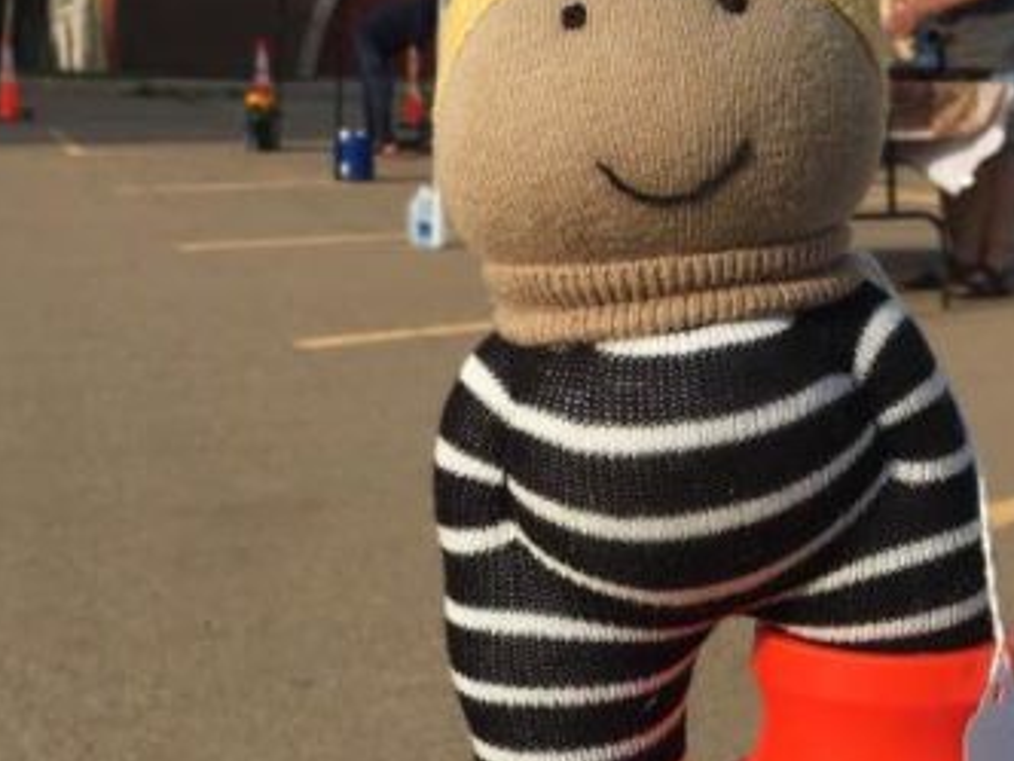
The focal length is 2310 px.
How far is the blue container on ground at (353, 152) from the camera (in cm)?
1503.9
